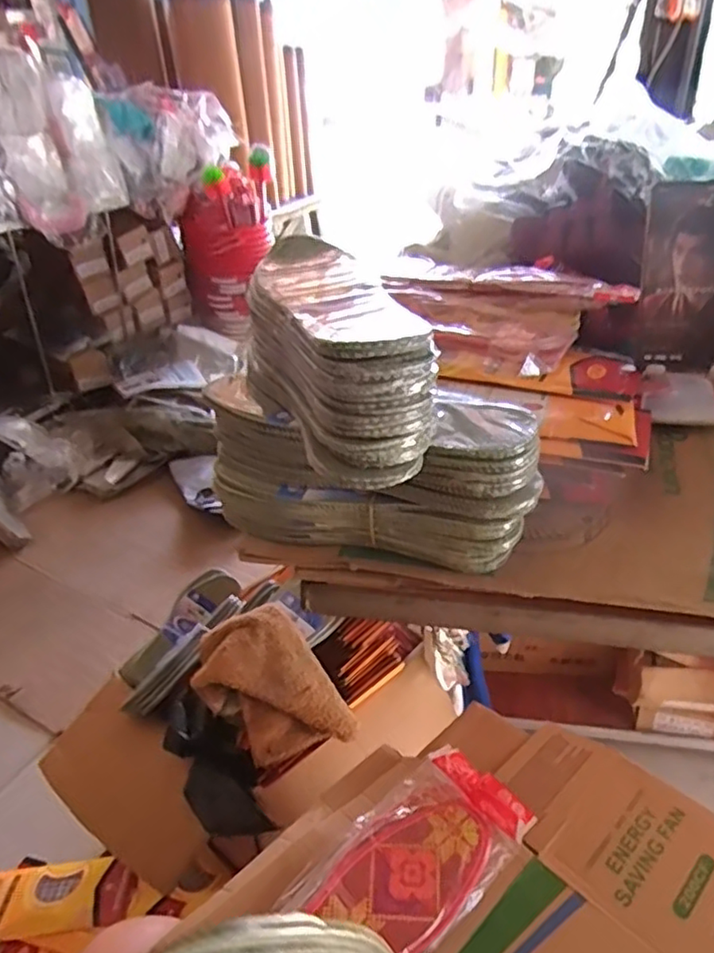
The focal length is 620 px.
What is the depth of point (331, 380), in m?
0.355
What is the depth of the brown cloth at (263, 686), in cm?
78.0
